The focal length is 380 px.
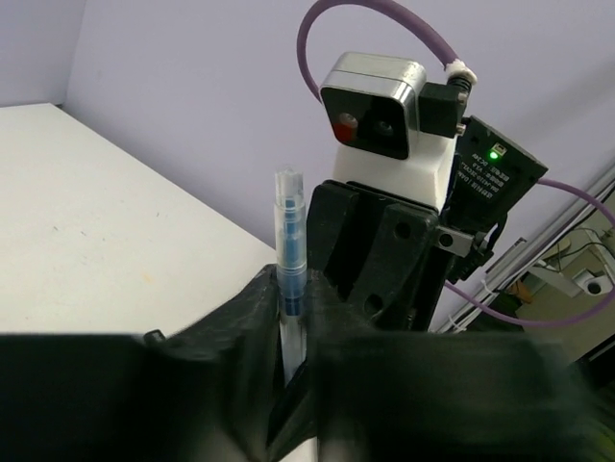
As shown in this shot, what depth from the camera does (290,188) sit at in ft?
0.367

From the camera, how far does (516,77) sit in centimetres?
62.3

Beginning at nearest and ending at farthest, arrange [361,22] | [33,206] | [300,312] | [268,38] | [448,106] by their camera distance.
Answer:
1. [300,312]
2. [448,106]
3. [33,206]
4. [361,22]
5. [268,38]

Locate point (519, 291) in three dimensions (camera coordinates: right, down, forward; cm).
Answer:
(173.4, 46.2, 306.5)

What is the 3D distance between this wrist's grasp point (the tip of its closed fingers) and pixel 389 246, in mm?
45

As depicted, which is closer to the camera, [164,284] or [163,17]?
[164,284]

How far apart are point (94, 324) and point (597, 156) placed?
2.700 ft

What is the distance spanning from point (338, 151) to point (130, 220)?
1.840ft

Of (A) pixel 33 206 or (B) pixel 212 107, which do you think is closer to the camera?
(A) pixel 33 206

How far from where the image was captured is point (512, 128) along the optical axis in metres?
0.653

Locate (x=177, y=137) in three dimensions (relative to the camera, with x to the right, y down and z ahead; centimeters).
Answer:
(-28.2, -21.0, 81.4)

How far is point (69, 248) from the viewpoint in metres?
0.543

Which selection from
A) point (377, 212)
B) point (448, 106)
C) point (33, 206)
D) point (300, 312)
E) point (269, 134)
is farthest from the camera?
point (269, 134)

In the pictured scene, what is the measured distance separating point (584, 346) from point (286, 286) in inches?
131.83

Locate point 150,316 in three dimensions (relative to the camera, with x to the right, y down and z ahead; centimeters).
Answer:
(-22.0, 11.4, 52.7)

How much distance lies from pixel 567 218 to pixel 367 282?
2.237 feet

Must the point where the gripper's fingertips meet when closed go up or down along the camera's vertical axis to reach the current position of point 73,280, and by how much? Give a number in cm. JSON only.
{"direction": "down", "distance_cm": 4.6}

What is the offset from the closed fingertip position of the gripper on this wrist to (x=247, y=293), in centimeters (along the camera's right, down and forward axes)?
(-1.2, 0.1, -3.7)

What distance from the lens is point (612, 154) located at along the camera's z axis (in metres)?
0.634

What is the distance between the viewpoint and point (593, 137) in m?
0.630

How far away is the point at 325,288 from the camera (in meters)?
0.117

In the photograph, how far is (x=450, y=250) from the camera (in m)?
0.172

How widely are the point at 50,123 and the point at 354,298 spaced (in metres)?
0.833

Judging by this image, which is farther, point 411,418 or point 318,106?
point 318,106

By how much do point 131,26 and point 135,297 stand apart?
0.556 m

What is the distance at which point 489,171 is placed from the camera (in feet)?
0.708

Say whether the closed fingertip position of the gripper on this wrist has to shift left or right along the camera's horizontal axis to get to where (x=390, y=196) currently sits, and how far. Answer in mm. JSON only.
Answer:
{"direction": "right", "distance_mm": 45}
